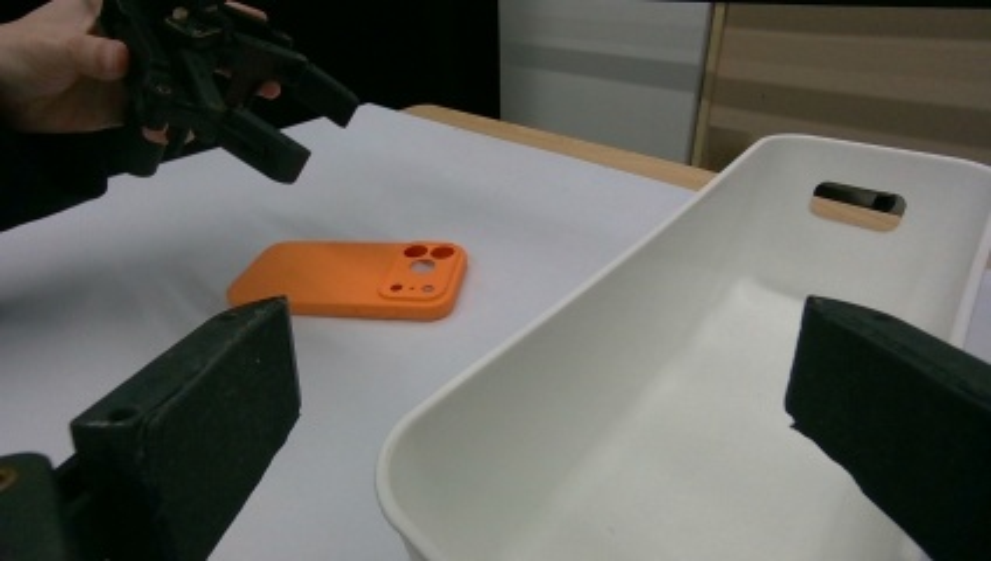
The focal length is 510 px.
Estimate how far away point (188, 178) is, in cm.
53.2
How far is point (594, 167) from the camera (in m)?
0.491
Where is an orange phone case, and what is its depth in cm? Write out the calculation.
Pixel: (342, 279)
Edges: (234, 280), (459, 280)
Apparent span = 459 - 234 = 225 px
Real span: about 15.3 cm
Depth = focal length * real span / apparent span = 510 * 15.3 / 225 = 34.7 cm
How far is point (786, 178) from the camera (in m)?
0.274
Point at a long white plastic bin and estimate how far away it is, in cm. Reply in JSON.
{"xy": [606, 447], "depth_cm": 21.9}
